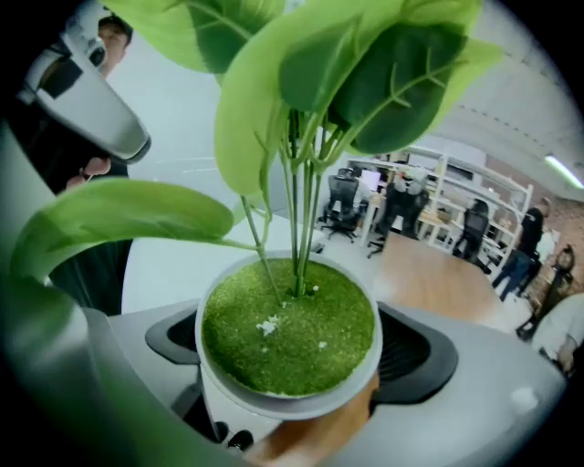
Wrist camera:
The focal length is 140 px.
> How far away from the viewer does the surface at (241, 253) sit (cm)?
36.1 centimeters
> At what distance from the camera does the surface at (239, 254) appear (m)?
0.350 meters
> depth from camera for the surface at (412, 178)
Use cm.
107.9 centimeters
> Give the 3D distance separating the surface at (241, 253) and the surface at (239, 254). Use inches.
0.5 inches
